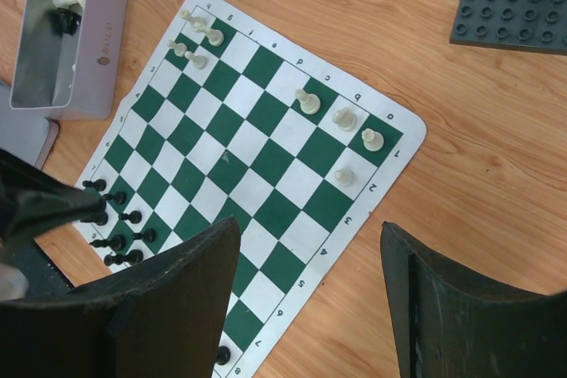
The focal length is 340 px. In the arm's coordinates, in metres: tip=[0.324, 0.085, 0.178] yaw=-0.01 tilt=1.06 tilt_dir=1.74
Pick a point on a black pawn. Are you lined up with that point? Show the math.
Black pawn: pixel (133, 217)
Going straight down, the gripper lands at: (373, 232)
Error right in the picture ≈ -0.282 m
Error up in the picture ≈ 0.019 m
Picture right, in the arm's axes = (cos(yaw), sin(yaw)) = (cos(-0.01), sin(-0.01)) = (1.000, -0.010)
Picture up, in the arm's axes = (-sin(yaw), cos(yaw)) = (0.010, 1.000)
Move = error right × picture right + error up × picture up = -0.282 × (1.000, -0.010) + 0.019 × (0.010, 1.000) = (-0.282, 0.022) m
Target = tip + move = (0.324, 0.085) + (-0.282, 0.022) = (0.042, 0.107) m
Length of the move = √((-0.282)² + 0.022²) = 0.283 m
Lined up (within 0.02 m)? 0.283 ≥ 0.02, so no
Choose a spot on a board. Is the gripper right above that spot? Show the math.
Board: pixel (215, 151)
Going straight down, the gripper lands at: (373, 232)
Error right in the picture ≈ -0.170 m
Error up in the picture ≈ 0.088 m
Picture right, in the arm's axes = (cos(yaw), sin(yaw)) = (cos(-0.01), sin(-0.01)) = (1.000, -0.010)
Picture up, in the arm's axes = (-sin(yaw), cos(yaw)) = (0.010, 1.000)
Move = error right × picture right + error up × picture up = -0.170 × (1.000, -0.010) + 0.088 × (0.010, 1.000) = (-0.169, 0.090) m
Target = tip + move = (0.324, 0.085) + (-0.169, 0.090) = (0.155, 0.175) m
Length of the move = √((-0.169)² + 0.090²) = 0.191 m
Lined up (within 0.02 m)? 0.191 ≥ 0.02, so no
